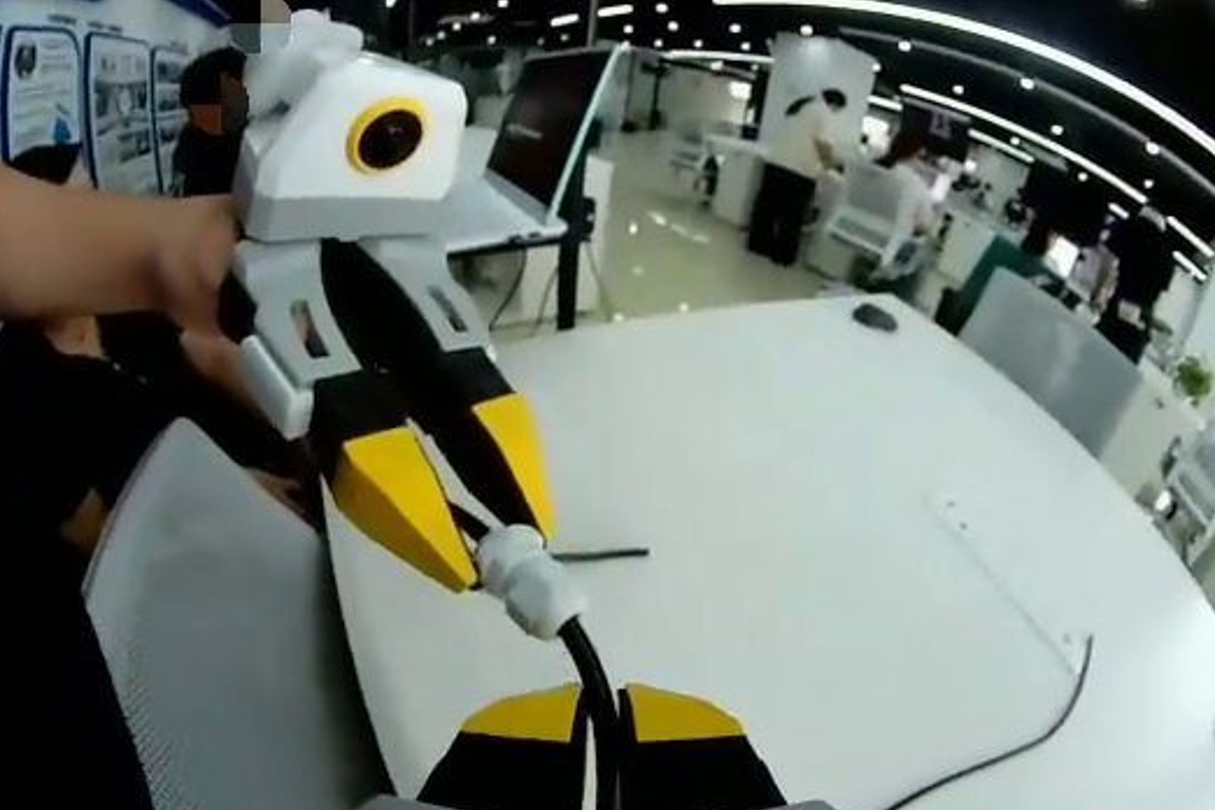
How wide do my fingers need to spread to hold the gland?
Answer: 0.7 inches
depth of the gland
Answer: 4.5 inches
